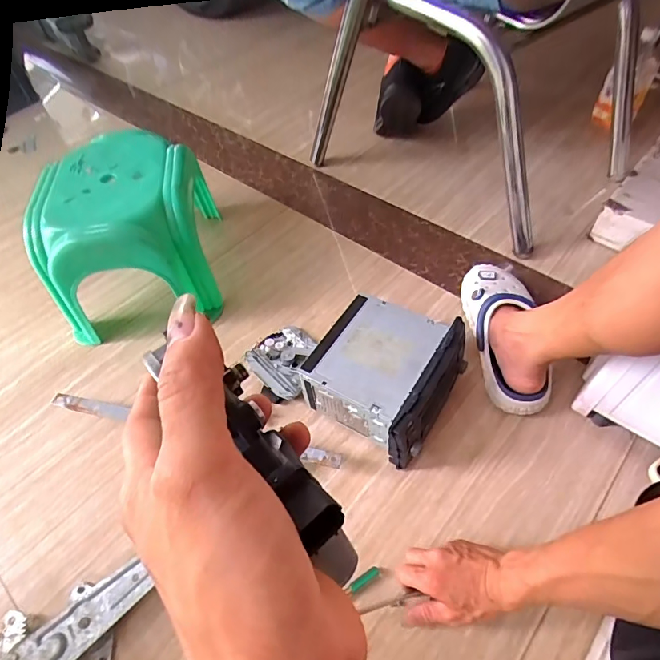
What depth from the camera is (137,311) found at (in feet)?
2.872

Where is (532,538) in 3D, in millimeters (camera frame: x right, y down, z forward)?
(269, 278, 597)

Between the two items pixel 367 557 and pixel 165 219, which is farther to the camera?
pixel 165 219

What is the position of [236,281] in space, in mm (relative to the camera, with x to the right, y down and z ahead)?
(-187, -97, 895)

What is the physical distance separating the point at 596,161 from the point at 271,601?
4.194ft

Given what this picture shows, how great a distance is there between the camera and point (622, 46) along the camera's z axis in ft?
4.195

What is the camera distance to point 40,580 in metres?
0.596

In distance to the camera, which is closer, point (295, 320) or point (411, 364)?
point (411, 364)

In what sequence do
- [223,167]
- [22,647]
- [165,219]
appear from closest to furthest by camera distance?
1. [22,647]
2. [165,219]
3. [223,167]

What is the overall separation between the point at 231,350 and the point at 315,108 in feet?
3.009

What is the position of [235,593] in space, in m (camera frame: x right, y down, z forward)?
(-0.027, 0.075, 0.128)

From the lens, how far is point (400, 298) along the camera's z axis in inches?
34.43

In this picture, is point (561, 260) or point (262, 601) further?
point (561, 260)

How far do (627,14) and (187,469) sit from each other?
160.9 centimetres

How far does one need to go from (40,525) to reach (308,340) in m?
0.478

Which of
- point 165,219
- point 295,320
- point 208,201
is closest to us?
point 165,219

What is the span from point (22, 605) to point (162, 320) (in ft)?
1.519

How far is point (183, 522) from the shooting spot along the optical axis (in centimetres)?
13.4

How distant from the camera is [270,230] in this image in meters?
0.957

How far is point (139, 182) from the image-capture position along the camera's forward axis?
2.343 ft

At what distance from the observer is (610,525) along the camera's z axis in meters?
0.361

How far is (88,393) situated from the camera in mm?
752

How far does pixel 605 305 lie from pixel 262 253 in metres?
0.648
